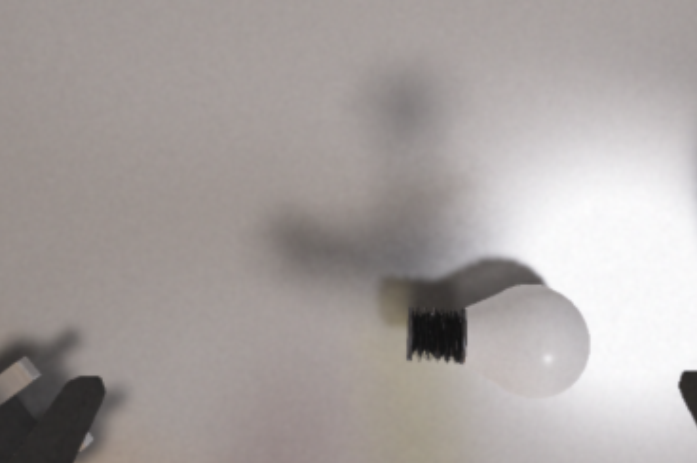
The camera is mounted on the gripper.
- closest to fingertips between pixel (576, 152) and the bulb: The bulb
